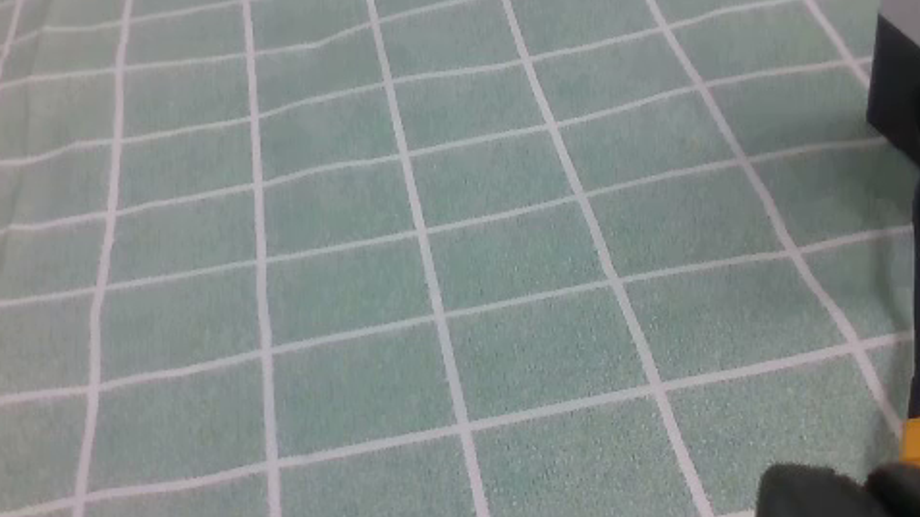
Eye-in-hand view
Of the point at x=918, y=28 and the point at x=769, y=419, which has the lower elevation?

the point at x=769, y=419

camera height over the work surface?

0.218 m

